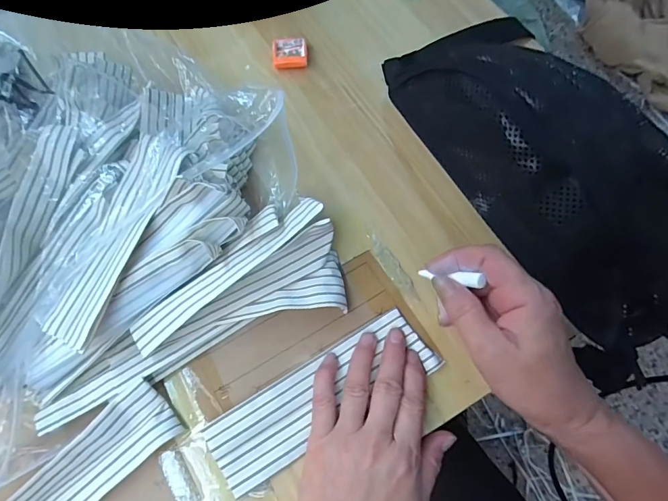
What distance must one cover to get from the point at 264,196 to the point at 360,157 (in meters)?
0.095

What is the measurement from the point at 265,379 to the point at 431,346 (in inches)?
5.07

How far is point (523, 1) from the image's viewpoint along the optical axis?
55.21 inches

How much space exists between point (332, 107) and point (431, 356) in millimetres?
245

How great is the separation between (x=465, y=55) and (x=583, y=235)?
0.170 m

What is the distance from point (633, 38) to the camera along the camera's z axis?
1.299 meters

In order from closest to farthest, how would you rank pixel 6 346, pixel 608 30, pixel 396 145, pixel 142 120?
pixel 6 346
pixel 142 120
pixel 396 145
pixel 608 30

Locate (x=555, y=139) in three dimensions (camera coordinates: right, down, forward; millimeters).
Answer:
(154, -78, 310)

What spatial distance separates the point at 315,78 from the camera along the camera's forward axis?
1.382ft

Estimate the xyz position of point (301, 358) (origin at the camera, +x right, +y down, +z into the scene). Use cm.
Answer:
(-2.5, 8.4, 32.6)

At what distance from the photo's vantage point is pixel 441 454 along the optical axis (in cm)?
29.9

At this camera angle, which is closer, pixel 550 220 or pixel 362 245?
pixel 550 220

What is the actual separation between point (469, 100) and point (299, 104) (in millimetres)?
158

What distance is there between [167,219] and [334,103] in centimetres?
20.1

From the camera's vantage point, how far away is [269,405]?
30.2cm

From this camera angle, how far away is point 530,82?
329 millimetres

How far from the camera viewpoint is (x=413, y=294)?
1.137 feet

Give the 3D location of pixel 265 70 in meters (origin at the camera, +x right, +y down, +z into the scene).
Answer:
(-0.070, -0.182, 0.425)

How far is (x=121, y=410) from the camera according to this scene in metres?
0.296

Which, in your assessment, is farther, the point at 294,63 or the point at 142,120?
the point at 294,63

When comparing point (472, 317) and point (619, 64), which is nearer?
point (472, 317)

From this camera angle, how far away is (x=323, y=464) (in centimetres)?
27.7

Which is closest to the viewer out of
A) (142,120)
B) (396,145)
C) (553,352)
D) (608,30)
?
(553,352)
